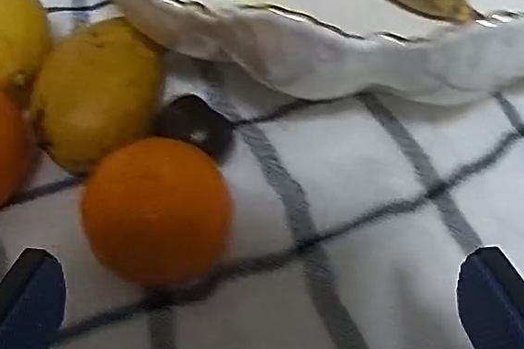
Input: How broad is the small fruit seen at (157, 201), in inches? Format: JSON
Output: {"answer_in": 1.7}
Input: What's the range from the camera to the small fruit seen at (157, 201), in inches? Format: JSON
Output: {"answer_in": 6.1}
